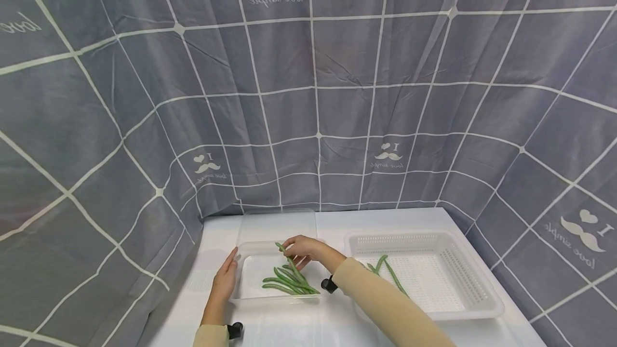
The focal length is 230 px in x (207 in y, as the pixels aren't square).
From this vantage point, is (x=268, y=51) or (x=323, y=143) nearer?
(x=268, y=51)

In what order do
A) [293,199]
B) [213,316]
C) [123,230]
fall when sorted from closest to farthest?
[123,230]
[213,316]
[293,199]

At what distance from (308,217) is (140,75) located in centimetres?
69.2

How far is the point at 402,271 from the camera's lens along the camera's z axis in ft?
2.293

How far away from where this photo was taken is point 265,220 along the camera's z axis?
0.890 meters

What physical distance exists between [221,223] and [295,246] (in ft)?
1.393

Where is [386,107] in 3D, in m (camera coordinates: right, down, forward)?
(0.210, -0.204, 0.641)

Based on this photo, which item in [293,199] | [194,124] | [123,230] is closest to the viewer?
[123,230]

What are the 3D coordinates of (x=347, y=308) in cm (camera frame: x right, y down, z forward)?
(9.9, 42.0, 63.3)

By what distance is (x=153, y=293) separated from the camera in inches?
21.61

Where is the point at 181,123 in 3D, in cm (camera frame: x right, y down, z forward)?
(-36.2, -15.4, 63.5)

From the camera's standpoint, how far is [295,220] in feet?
2.889

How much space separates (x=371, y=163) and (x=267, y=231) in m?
0.468

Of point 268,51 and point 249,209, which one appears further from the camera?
point 249,209

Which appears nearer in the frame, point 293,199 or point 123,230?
point 123,230

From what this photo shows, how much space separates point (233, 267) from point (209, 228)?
296 millimetres

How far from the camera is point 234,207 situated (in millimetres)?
879

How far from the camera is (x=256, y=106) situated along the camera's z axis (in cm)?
61.8

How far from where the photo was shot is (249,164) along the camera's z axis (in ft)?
2.402

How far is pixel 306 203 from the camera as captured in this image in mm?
898

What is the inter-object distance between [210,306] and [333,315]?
319 millimetres

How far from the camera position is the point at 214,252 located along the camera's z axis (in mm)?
788

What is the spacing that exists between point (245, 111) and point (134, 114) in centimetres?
25.0
